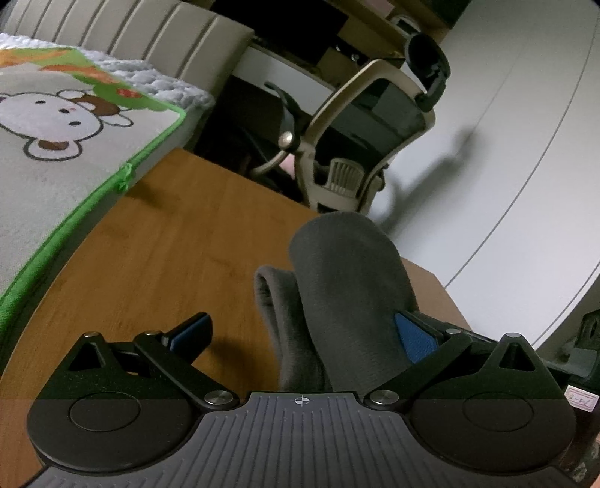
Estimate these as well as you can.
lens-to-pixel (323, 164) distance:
912 millimeters
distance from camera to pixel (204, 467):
38 millimeters
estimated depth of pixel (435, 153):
1131 millimeters
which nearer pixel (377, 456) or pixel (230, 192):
Pixel (377, 456)
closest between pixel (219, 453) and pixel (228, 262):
Pixel (219, 453)
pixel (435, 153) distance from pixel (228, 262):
1217 millimeters
